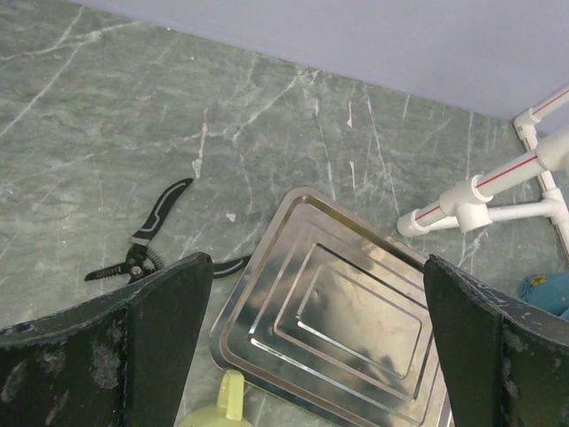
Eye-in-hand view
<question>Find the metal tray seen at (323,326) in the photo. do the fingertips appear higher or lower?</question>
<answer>In the photo, the fingertips appear higher than the metal tray seen at (323,326).</answer>
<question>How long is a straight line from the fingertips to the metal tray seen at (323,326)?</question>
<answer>36.7 centimetres from the fingertips.</answer>
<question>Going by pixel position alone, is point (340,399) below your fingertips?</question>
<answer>Yes.</answer>
